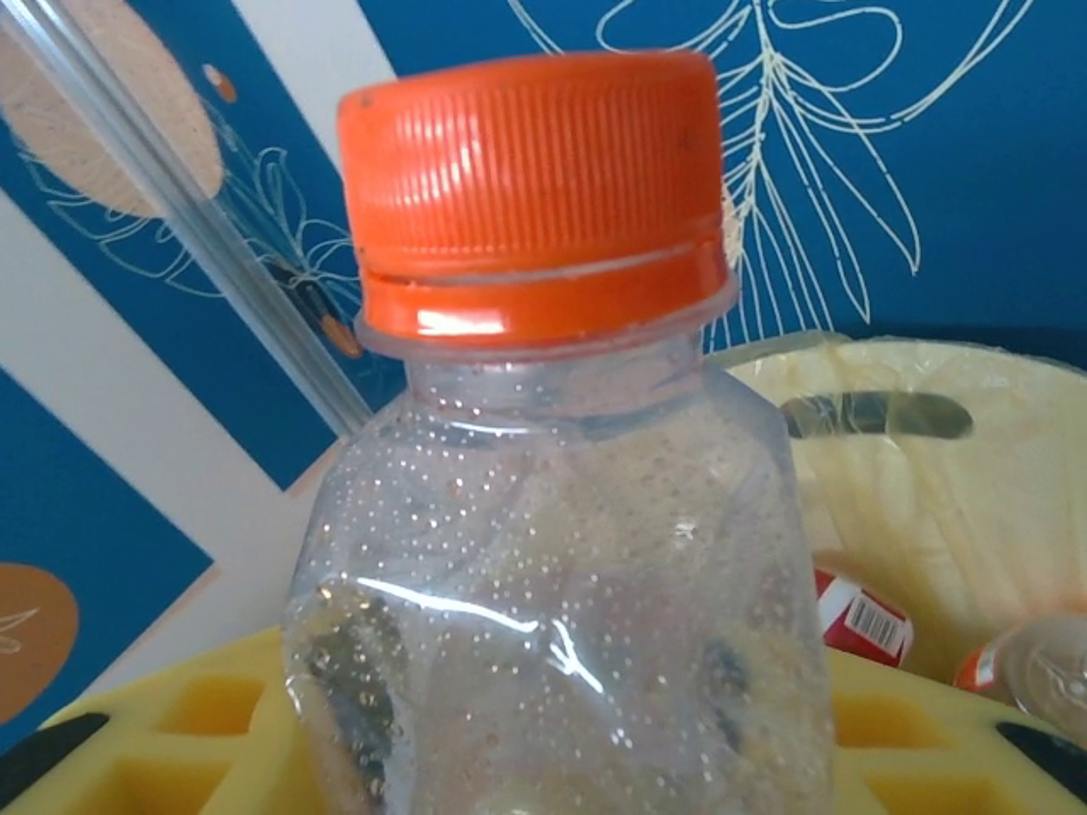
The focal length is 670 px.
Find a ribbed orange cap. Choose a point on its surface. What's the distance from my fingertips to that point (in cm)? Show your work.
Where the fingertips would meet: at (549, 646), depth ≈ 9.4 cm
Ribbed orange cap: at (534, 196), depth ≈ 6.2 cm
Forward = object depth - fingertip depth = 6.2 - 9.4 = -3.2 cm
Right of the fingertips ≈ -0.2 cm
Down from the fingertips ≈ -5.3 cm
Straight-line distance = sqrt(forward^2 + right^2 + down^2) = sqrt((-3.2)^2 + (-0.2)^2 + (-5.3)^2) = 6.2 cm
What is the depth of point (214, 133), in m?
0.604
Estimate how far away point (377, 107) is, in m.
0.066
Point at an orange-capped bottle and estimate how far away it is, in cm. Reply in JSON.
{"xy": [534, 623], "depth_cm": 6.5}
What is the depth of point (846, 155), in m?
0.298
